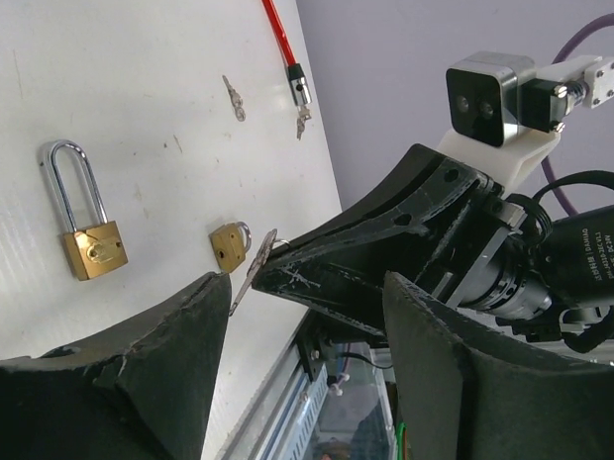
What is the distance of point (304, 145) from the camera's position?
619mm

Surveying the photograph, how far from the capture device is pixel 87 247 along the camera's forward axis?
0.20m

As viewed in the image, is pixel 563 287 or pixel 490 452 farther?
pixel 563 287

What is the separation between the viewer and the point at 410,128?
2.462 feet

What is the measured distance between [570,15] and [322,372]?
2.285 ft

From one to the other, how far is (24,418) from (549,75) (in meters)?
0.23

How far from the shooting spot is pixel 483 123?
209 millimetres

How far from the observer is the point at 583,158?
654 millimetres

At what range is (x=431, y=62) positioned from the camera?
711 millimetres

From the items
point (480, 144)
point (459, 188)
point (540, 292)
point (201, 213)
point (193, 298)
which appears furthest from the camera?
point (201, 213)

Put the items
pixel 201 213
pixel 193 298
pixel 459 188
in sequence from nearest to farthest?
pixel 193 298, pixel 459 188, pixel 201 213

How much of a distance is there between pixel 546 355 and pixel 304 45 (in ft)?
2.45

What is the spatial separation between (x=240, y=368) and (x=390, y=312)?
0.801ft

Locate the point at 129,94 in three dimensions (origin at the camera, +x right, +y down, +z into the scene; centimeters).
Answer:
(-12.1, -9.2, 26.1)

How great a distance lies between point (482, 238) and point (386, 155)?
1.967ft

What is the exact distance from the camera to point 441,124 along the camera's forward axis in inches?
28.91

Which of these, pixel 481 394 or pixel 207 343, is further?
pixel 207 343

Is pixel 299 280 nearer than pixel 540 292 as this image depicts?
Yes

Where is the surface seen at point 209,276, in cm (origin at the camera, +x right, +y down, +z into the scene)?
(-3.4, 1.6, 13.6)

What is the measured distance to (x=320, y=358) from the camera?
51.2cm

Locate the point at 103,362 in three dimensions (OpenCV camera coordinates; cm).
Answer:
(-3.3, 2.2, 6.3)

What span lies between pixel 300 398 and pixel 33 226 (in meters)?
0.35

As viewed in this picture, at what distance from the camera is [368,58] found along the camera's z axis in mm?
736
